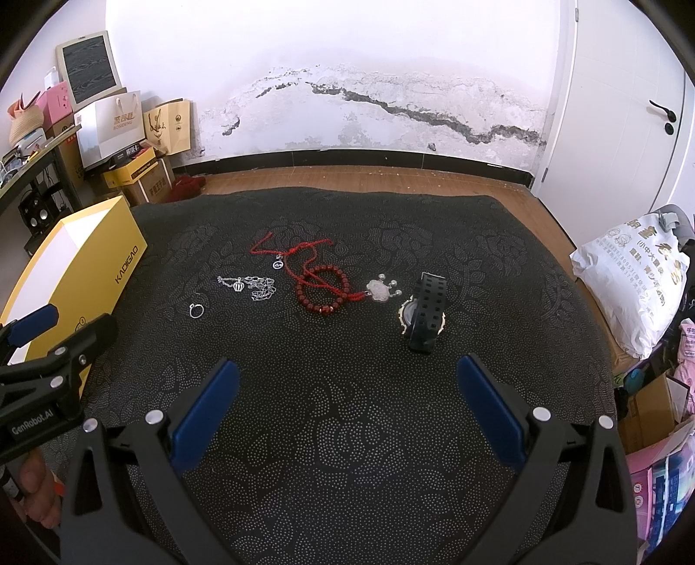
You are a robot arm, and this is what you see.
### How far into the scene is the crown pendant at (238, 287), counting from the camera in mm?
300 millimeters

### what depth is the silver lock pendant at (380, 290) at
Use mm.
292 millimeters

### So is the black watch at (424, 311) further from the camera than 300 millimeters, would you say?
no

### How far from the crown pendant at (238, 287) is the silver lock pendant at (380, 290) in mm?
166 millimeters

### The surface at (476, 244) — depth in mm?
358 millimeters

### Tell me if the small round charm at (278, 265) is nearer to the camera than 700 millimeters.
yes

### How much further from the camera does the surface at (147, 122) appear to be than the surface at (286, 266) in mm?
733 millimeters

